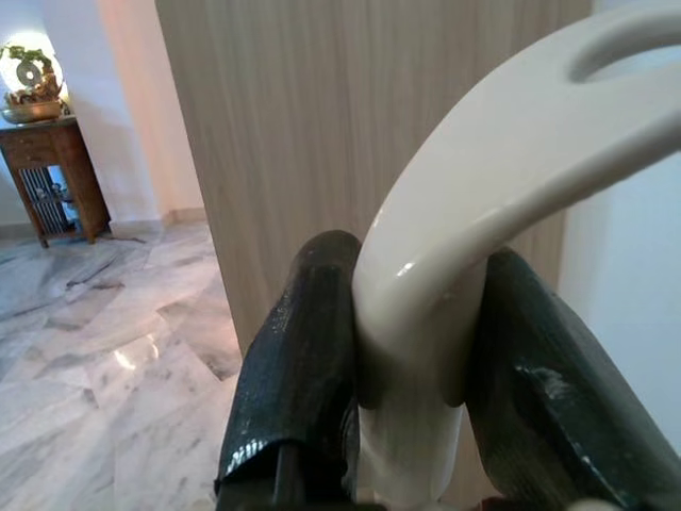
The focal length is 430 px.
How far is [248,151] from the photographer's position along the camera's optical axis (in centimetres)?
52.8

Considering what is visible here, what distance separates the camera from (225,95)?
500 mm

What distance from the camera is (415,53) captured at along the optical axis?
18.16 inches

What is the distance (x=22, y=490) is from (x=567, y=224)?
1.33 meters

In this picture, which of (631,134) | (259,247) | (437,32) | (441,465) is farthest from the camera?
(259,247)

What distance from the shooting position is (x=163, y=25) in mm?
472

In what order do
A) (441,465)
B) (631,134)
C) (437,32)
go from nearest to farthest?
1. (631,134)
2. (441,465)
3. (437,32)

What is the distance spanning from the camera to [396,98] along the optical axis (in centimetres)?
48.3

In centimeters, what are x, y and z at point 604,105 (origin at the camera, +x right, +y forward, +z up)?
(3.9, 6.4, 2.1)

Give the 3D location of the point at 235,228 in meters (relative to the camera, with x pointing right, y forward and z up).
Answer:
(-0.139, 0.579, 0.026)

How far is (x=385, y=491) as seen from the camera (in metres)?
0.09

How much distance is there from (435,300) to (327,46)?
1.530ft

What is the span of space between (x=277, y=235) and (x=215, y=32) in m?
0.25

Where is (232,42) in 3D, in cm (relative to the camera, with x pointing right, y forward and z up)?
(-11.7, 47.2, 22.5)

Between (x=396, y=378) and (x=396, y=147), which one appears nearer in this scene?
(x=396, y=378)

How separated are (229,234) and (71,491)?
2.938 ft

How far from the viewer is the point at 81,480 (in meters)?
1.06

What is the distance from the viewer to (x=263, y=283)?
0.62 meters

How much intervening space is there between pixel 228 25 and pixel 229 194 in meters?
0.20

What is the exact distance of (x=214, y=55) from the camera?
0.48 metres

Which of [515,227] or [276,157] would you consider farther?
[276,157]

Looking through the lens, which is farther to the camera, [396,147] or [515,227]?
[396,147]

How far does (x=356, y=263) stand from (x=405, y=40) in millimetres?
450
